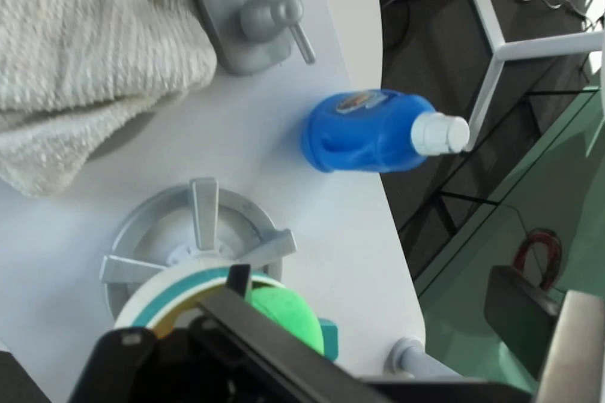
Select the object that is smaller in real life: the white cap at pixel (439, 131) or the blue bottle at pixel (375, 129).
white cap
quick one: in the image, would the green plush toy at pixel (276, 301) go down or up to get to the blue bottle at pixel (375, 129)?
up
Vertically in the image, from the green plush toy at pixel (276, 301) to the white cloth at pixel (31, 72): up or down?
up
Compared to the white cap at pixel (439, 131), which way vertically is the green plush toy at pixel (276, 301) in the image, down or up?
down
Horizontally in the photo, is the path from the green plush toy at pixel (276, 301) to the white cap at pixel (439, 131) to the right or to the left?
right
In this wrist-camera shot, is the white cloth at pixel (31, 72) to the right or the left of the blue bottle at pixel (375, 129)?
left
